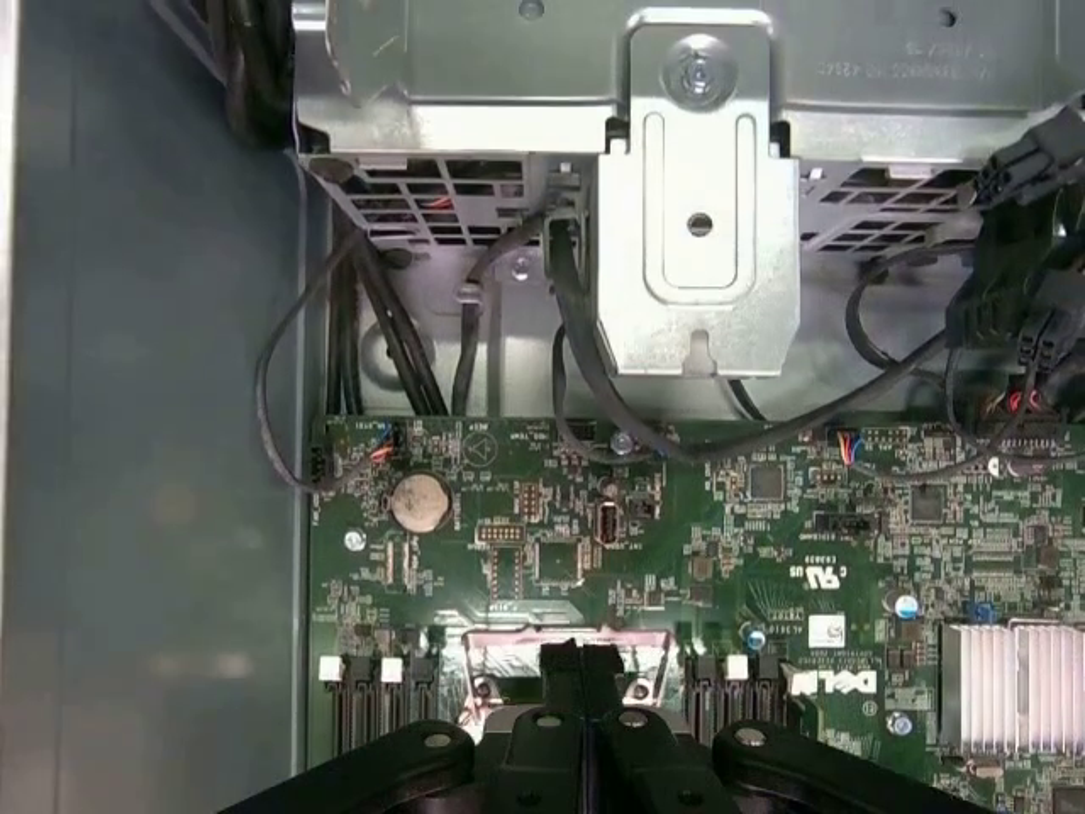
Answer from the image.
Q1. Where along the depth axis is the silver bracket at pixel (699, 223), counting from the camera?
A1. 16.3 centimetres

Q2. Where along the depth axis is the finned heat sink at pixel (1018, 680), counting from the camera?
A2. 23.2 centimetres

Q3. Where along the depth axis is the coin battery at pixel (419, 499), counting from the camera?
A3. 23.6 centimetres

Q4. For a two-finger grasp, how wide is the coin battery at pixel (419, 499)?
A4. 2.2 centimetres

